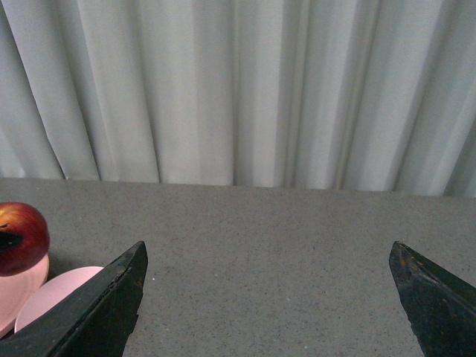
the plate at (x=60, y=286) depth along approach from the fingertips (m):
0.192
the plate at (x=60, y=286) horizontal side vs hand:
left
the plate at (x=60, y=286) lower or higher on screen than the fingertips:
lower
